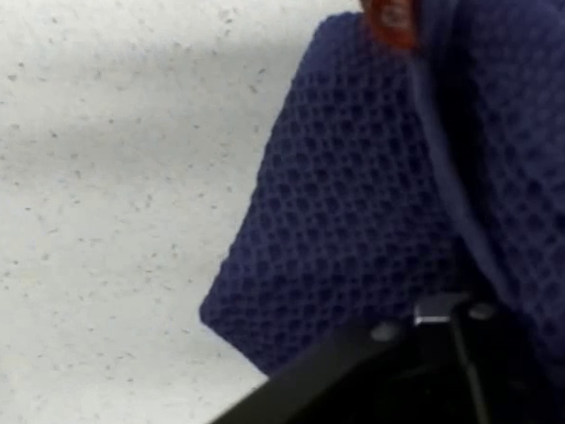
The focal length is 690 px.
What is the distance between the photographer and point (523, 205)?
0.125m

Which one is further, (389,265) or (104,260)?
(104,260)

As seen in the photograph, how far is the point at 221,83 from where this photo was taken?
0.278 metres

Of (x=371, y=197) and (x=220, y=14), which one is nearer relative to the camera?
(x=371, y=197)

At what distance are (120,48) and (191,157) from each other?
5.0 centimetres

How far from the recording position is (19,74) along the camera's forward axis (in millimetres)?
293

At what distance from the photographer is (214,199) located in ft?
0.996

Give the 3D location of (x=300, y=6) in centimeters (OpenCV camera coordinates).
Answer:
(0.7, -7.7, 25.8)

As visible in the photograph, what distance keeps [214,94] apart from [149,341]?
132 mm

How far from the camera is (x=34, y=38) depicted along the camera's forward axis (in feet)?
0.934

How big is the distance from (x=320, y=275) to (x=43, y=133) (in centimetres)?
18.9

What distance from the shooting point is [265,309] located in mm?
162

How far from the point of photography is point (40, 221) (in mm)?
325

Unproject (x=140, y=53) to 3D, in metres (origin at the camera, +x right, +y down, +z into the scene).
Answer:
(-0.054, -0.062, 0.279)

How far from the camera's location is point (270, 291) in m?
0.161

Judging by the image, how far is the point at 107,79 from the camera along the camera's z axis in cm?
28.7

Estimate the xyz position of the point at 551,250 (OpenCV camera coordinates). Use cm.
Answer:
(4.9, 0.7, 11.9)

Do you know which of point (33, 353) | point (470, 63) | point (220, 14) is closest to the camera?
point (470, 63)

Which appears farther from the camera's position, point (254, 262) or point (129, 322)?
point (129, 322)

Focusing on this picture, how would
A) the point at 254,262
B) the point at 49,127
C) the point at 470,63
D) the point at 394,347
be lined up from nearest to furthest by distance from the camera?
the point at 394,347 → the point at 470,63 → the point at 254,262 → the point at 49,127

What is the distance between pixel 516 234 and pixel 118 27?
19.8 centimetres

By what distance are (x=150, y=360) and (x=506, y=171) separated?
0.262 meters
